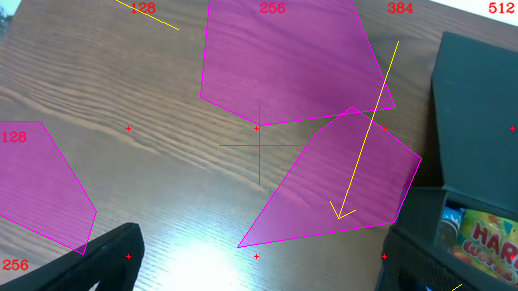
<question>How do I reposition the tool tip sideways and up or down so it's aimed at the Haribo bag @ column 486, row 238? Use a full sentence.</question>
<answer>Lining up the fingers on the Haribo bag @ column 486, row 238 means moving them 11.3 inches right and 7.1 inches down.</answer>
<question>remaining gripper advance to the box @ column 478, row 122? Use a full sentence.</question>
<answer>Projected onto the approach axis, the distance from the fingertips to the box @ column 478, row 122 comes to 10.2 inches.</answer>
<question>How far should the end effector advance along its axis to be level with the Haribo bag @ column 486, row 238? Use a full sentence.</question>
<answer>The forward offset of the Haribo bag @ column 486, row 238 from the gripper's fingertips along the tool axis is 6.9 inches.</answer>
